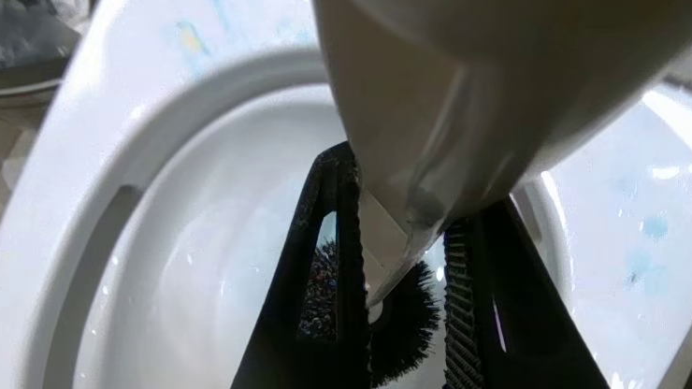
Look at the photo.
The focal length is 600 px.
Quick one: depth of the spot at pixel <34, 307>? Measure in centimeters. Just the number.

34.7

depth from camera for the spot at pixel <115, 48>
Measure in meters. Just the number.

0.367

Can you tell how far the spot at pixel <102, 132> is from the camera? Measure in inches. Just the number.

14.2

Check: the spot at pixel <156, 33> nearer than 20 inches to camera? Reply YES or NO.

YES

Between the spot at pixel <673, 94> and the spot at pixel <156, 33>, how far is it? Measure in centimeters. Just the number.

30.7

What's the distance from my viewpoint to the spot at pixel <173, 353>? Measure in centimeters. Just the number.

45.8

